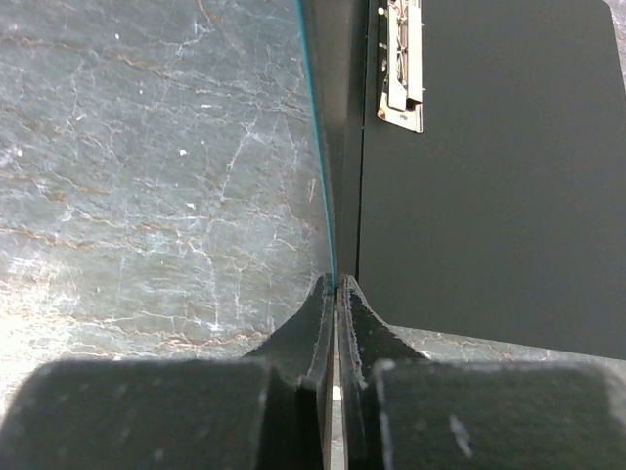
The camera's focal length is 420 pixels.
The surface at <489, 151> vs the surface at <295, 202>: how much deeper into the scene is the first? around 1.8 inches
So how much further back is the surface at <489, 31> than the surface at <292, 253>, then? around 3.1 inches
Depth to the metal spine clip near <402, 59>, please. around 9.5 inches
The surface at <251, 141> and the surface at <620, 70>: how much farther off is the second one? around 4.8 inches
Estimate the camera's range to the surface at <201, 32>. around 8.7 inches
